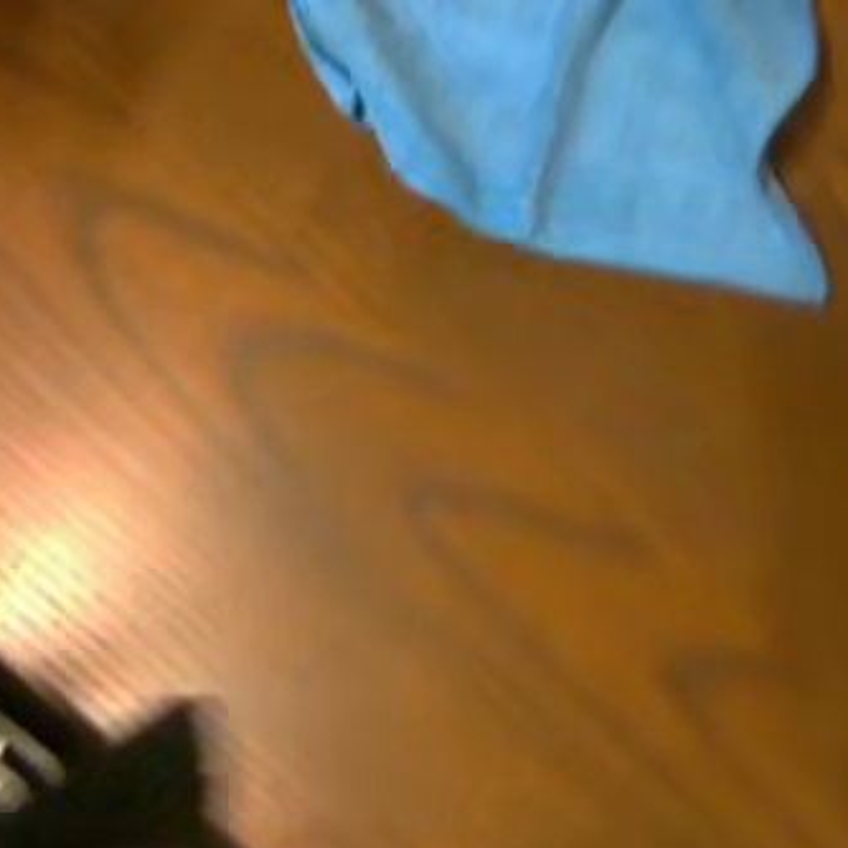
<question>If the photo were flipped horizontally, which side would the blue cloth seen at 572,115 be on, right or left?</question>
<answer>left</answer>
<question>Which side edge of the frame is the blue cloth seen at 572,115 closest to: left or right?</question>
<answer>right</answer>
